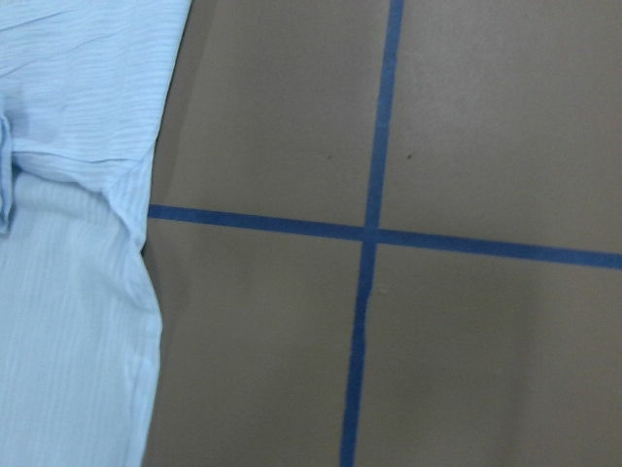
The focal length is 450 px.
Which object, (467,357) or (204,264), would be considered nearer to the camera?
(467,357)

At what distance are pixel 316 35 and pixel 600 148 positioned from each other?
20.9cm

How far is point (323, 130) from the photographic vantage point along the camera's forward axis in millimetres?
316

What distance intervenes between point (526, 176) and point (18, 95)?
376 mm

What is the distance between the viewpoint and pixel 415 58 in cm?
31.7

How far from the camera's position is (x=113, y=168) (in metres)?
0.310

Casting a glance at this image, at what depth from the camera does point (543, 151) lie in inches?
11.74

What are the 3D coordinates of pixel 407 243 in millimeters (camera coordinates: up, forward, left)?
(-8, 299, -63)

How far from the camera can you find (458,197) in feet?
0.983

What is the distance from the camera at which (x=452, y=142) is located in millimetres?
305

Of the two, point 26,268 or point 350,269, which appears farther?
point 26,268

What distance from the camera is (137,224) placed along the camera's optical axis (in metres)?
0.309

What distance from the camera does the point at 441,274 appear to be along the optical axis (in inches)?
11.56

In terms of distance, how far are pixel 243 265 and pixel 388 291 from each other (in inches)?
3.91

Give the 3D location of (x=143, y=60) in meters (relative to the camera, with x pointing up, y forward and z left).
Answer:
(0.124, 0.327, 0.123)

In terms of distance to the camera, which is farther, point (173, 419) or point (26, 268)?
point (26, 268)

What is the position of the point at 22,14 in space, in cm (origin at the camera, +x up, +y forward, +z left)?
(17.2, 35.3, 22.9)

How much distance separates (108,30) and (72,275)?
18.7 cm

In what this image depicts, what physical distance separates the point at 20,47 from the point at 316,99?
0.238 meters

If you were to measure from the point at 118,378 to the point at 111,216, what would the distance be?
0.111 metres

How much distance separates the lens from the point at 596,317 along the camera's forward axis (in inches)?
11.09
